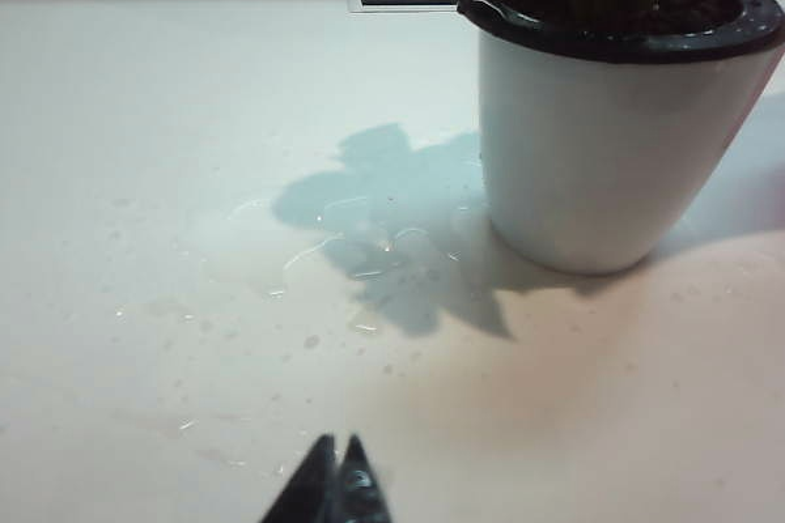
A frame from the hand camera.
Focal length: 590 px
Check: the potted plant at [629, 55] lies to the left of the end effector?
a) No
b) Yes
Answer:
a)
Give the up/down error between the gripper's forward axis and the potted plant at [629, 55], measured in the wrist camera view.
a) 0.03 m down
b) 0.03 m up
Answer:
b)
Along the gripper's pointing direction, how far is the fingertip plane from the potted plant at [629, 55]?
a) 0.15 m
b) 0.25 m
c) 0.09 m
Answer:
a)
